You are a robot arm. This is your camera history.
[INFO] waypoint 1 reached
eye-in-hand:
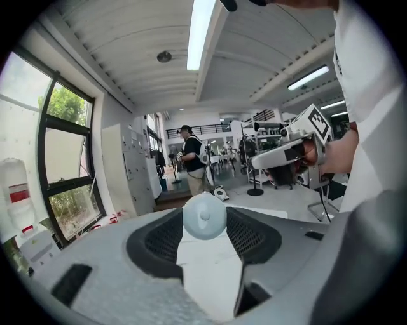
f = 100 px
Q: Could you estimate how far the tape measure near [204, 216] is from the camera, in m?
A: 0.09
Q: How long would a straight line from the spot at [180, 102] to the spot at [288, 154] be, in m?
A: 3.00
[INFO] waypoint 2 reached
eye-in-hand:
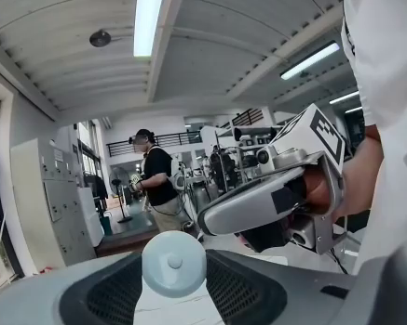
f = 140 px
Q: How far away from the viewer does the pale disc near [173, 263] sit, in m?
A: 0.08
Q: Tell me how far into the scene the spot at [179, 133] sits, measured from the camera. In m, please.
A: 5.41
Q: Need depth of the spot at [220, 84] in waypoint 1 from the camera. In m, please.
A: 2.12
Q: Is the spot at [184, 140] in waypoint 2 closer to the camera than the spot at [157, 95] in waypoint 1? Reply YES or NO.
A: NO
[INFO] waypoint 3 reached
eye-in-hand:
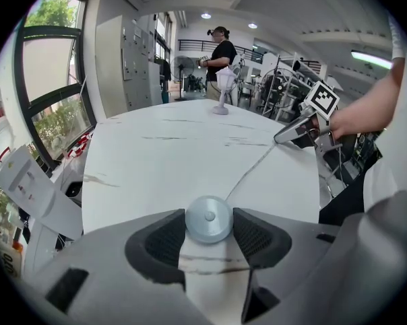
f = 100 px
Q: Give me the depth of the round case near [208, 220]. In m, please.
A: 0.09
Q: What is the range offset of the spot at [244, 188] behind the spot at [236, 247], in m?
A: 0.06
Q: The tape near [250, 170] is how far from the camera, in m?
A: 0.17
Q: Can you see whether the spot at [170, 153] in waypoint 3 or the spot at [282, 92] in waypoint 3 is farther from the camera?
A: spot at [282, 92] in waypoint 3
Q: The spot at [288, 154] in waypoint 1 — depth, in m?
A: 0.13
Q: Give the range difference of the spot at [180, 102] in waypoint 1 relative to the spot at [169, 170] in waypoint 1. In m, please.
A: -2.92
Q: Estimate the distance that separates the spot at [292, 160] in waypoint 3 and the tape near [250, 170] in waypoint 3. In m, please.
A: 0.14
